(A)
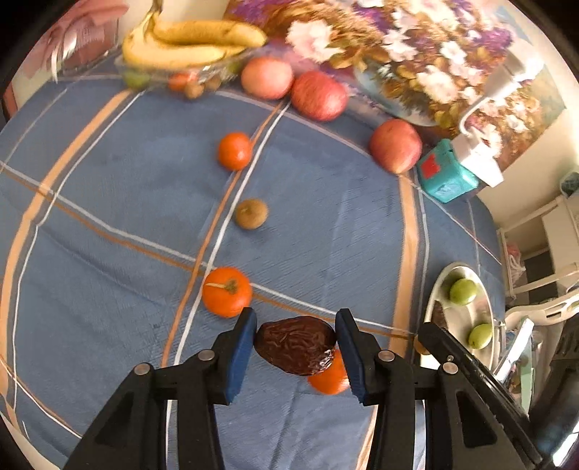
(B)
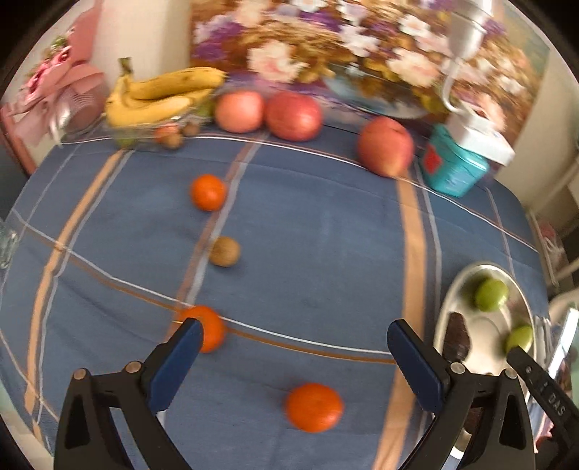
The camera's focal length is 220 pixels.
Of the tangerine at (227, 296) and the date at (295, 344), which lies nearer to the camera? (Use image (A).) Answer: the date
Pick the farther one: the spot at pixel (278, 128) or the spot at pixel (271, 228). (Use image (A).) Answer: the spot at pixel (278, 128)
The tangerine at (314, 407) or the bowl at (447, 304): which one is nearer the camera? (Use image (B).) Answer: the tangerine
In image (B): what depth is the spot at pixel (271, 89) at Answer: 0.270 metres
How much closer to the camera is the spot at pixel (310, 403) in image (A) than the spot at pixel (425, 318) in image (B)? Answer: 0.024 metres
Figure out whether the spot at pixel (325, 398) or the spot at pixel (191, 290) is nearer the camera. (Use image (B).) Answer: the spot at pixel (325, 398)
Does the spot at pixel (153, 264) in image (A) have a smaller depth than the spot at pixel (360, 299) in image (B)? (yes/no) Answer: yes
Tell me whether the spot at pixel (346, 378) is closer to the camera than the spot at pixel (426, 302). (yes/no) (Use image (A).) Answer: yes
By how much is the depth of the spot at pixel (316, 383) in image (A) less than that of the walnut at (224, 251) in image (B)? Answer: 0.029 metres
